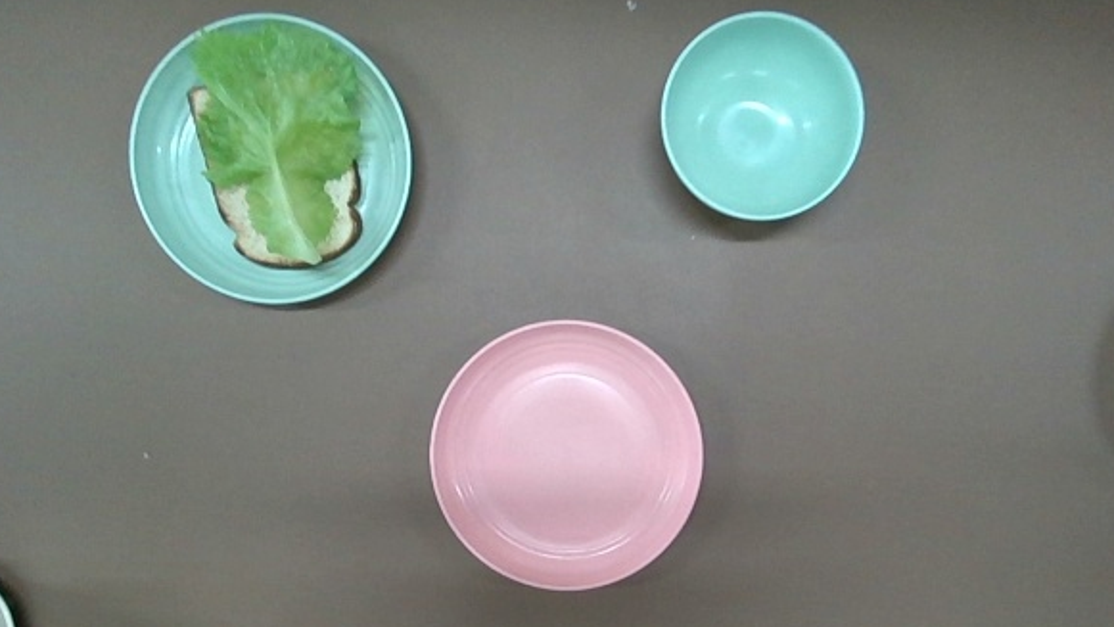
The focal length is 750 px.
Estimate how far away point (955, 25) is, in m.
0.533
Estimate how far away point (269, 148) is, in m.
0.507
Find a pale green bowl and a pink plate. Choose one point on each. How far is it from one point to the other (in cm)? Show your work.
Pale green bowl: at (764, 96), depth ~ 52.5 cm
Pink plate: at (568, 436), depth ~ 56.0 cm
Offset across the image ~ 27.9 cm
Depth offset = 56.0 - 52.5 = 3.5 cm
Total distance = sqrt(offset across the image**2 + depth offset**2) = sqrt(27.9**2 + 3.5**2) = 28.1 cm
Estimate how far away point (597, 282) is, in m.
0.553
